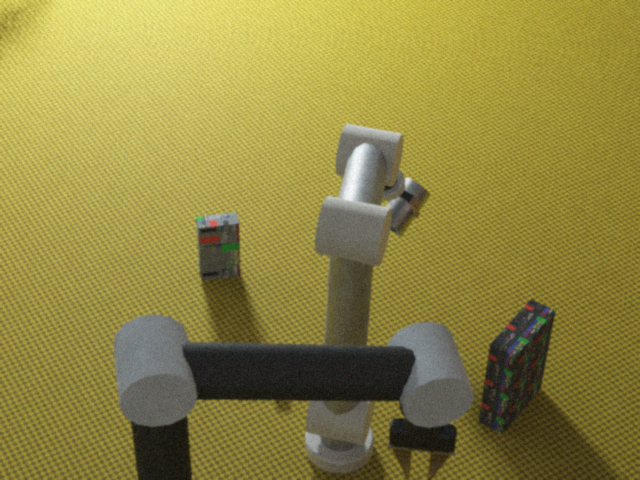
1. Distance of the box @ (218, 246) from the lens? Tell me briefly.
2.95 metres or so.
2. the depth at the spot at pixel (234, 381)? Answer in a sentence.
The spot at pixel (234, 381) sits about 1.84 metres away.
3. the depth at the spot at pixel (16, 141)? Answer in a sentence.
I'd say 3.38 metres.
